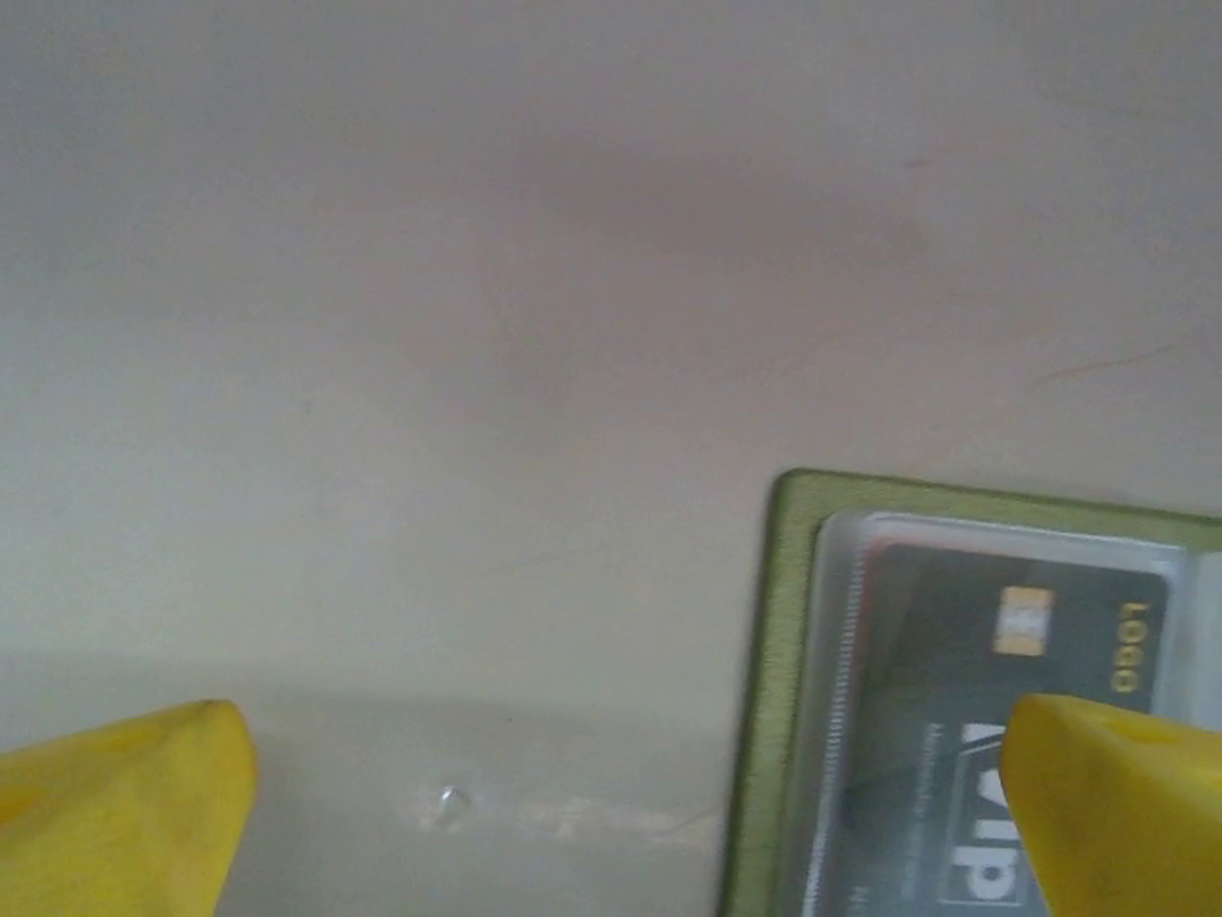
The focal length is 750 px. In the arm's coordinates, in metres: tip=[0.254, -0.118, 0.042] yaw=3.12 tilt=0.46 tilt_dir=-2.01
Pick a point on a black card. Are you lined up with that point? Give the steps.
Black card: pixel (969, 631)
Where the gripper would land: (588, 668)
Offset right in the image ≈ 0.064 m
Offset up in the image ≈ 0.004 m
Image right, in the arm's axes = (cos(yaw), sin(yaw)) = (cos(3.12), sin(3.12)) = (-1.000, 0.022)
Image up, in the arm's axes = (-sin(yaw), cos(yaw)) = (-0.022, -1.000)
Move = offset right × image right + offset up × image up = 0.064 × (-1.000, 0.022) + 0.004 × (-0.022, -1.000) = (-0.064, -0.003) m
Target = tip + move = (0.254, -0.118) + (-0.064, -0.003) = (0.190, -0.121) m
Distance to move = √((-0.064)² + (-0.003)²) = 0.064 m
Lined up (within 0.02 m)? 0.064 ≥ 0.02, so no
